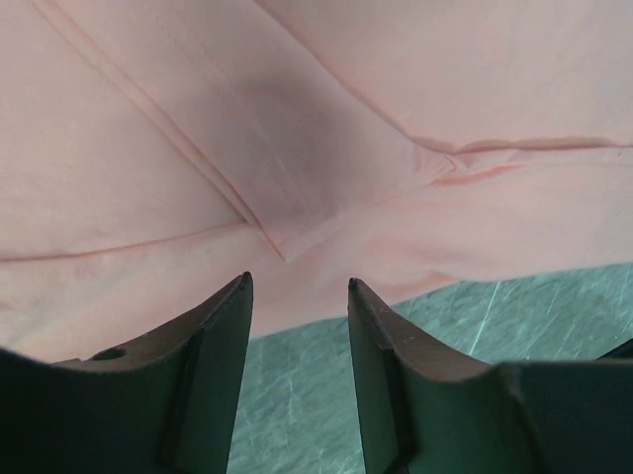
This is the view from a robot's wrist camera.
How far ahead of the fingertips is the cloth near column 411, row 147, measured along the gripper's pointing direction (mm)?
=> Depth-wise, along the approach, the cloth lies in front of the fingers by 78 mm.
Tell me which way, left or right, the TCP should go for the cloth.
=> Compared with the jaws, the cloth is off to the right.
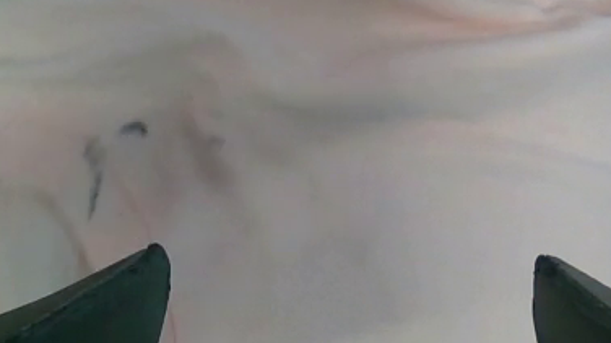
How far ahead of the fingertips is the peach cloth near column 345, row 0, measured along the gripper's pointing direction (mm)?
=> Depth-wise, along the approach, the peach cloth lies in front of the fingers by 122 mm.
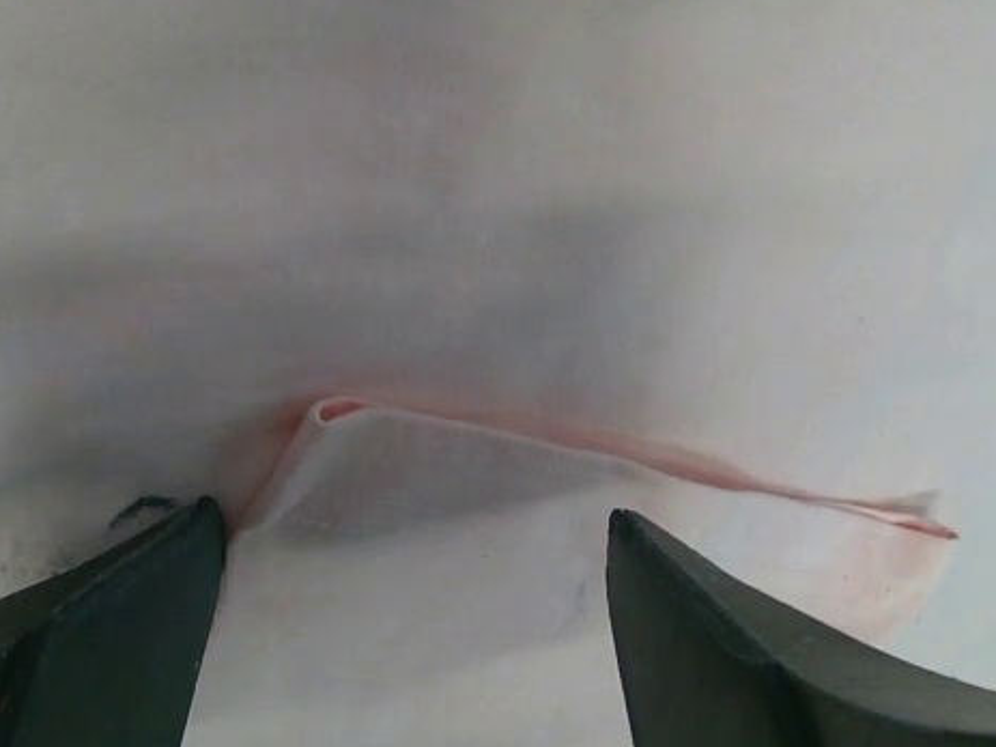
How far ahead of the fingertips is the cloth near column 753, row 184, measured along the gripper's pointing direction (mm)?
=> Depth-wise, along the approach, the cloth near column 753, row 184 lies in front of the fingers by 53 mm.
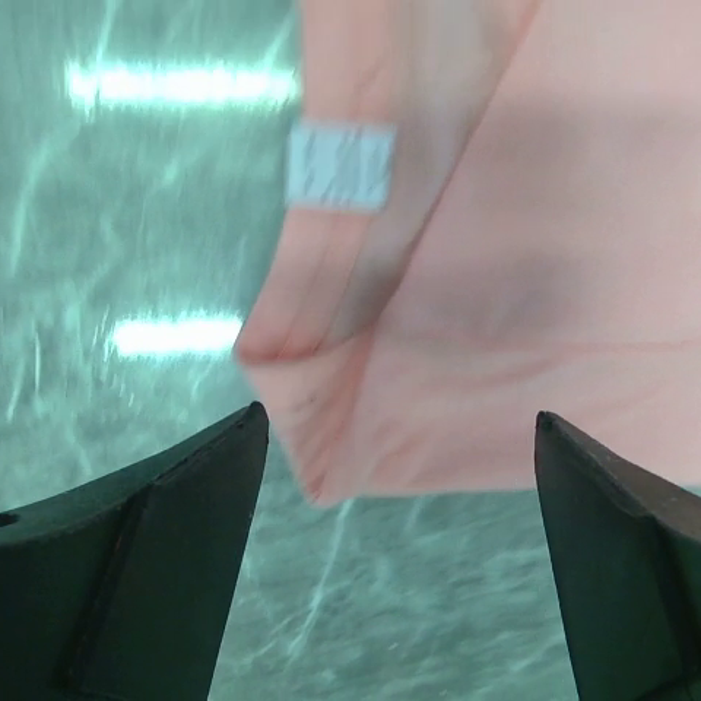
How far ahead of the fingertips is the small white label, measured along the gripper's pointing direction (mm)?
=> Depth-wise, along the approach, the small white label lies in front of the fingers by 91 mm.
